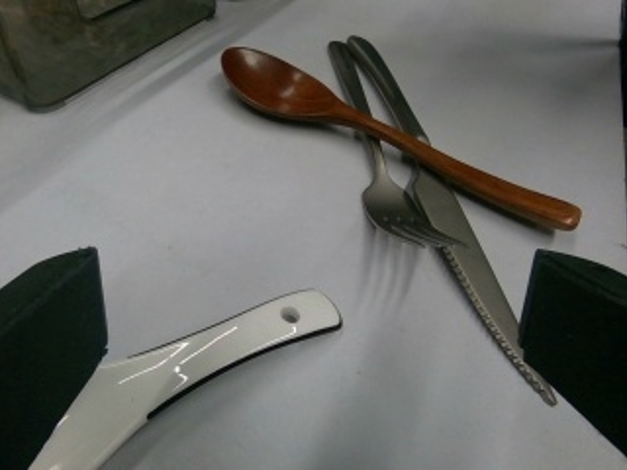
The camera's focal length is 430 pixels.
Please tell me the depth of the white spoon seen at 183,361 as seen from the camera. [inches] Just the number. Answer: 5.2
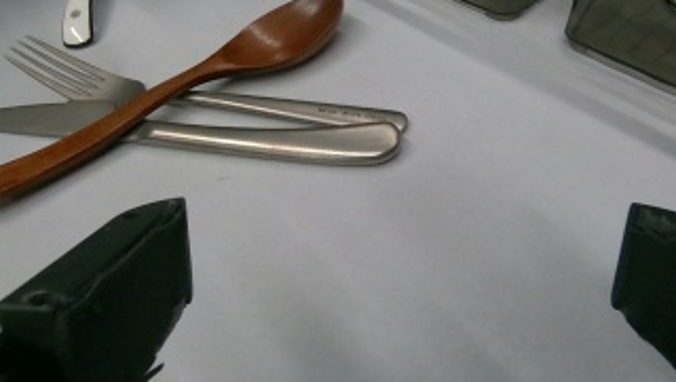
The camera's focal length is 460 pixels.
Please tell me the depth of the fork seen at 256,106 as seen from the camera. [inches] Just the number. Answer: 7.9
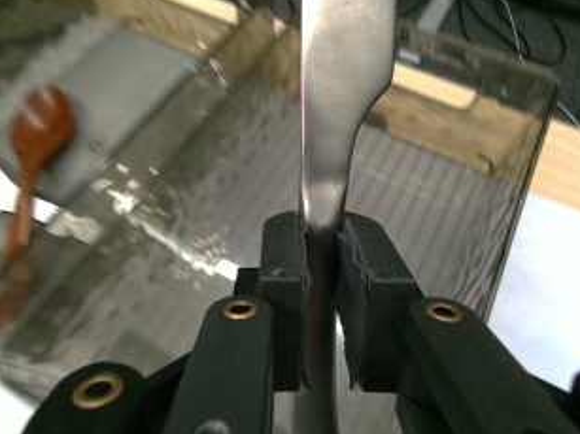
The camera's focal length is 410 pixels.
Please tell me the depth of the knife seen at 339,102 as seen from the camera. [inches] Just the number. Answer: 3.4
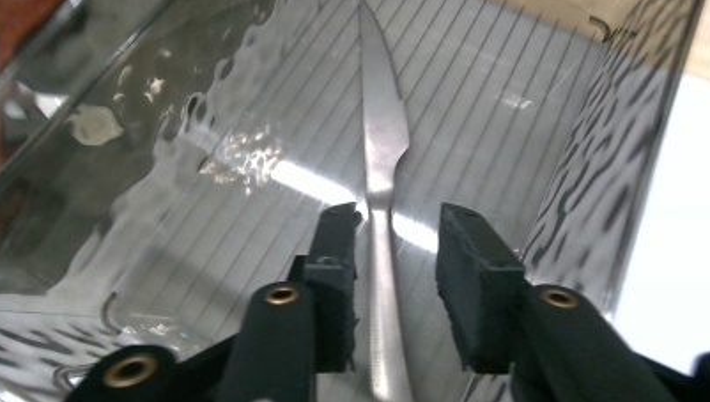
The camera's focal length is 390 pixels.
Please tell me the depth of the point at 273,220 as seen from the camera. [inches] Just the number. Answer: 7.0
